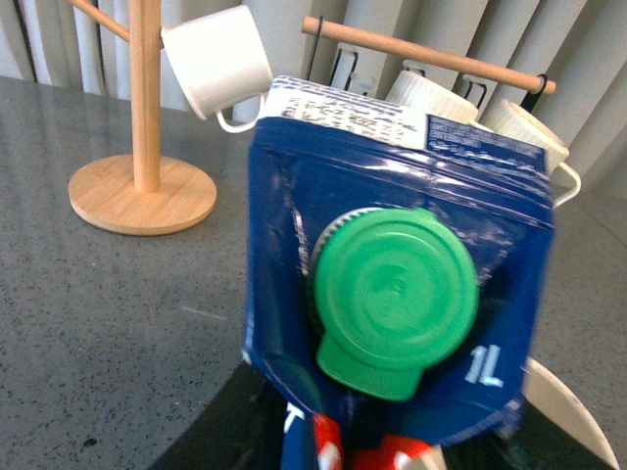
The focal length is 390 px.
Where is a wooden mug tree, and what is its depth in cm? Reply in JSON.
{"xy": [145, 147], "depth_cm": 33.4}
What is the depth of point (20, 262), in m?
0.28
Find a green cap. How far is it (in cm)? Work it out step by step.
Pixel: (394, 303)
Edges: (393, 208), (398, 400)
Size in pixels = √((398 - 393)² + (400 - 208)²) = 192 px
Actual size ≈ 3.5 cm
Depth = focal length · actual size / size in pixels = 390 · 3.5 / 192 = 7.1 cm
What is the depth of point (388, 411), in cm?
7.7
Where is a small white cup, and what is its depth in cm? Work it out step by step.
Pixel: (217, 64)
Edges: (181, 86), (267, 57)
Size in pixels = √((267 - 181)² + (86 - 57)²) = 91 px
Actual size ≈ 6.7 cm
Depth = focal length · actual size / size in pixels = 390 · 6.7 / 91 = 28.7 cm
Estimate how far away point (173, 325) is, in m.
0.27
